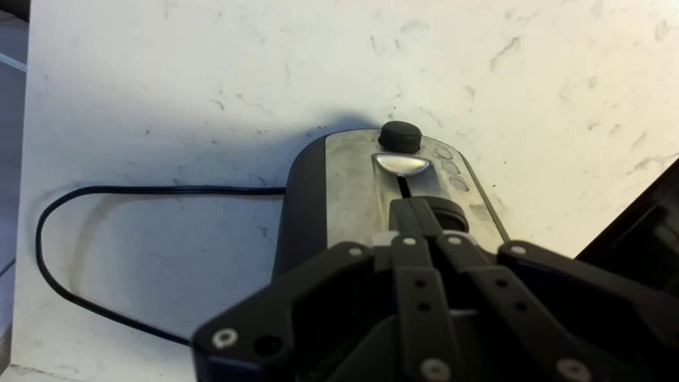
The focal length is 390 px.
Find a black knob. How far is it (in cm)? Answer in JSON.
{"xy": [400, 137], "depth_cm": 25.0}
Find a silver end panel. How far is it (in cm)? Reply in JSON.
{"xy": [353, 196], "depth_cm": 20.9}
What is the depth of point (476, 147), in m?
0.31
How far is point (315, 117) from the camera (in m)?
0.30
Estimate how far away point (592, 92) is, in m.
0.29
